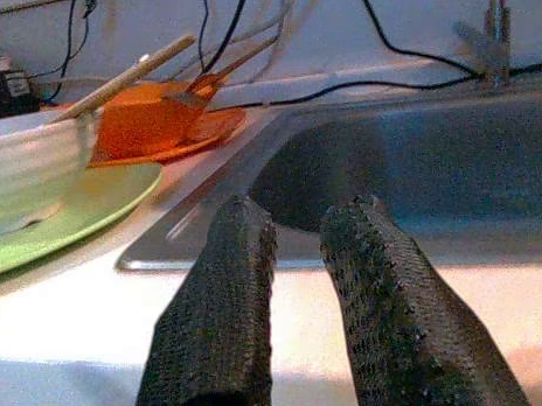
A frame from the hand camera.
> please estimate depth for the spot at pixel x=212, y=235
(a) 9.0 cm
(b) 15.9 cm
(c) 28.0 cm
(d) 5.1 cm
a
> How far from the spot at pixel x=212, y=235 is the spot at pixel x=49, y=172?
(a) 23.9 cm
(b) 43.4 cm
a
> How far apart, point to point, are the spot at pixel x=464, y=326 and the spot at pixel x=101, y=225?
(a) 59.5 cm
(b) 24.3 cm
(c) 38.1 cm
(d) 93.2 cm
b
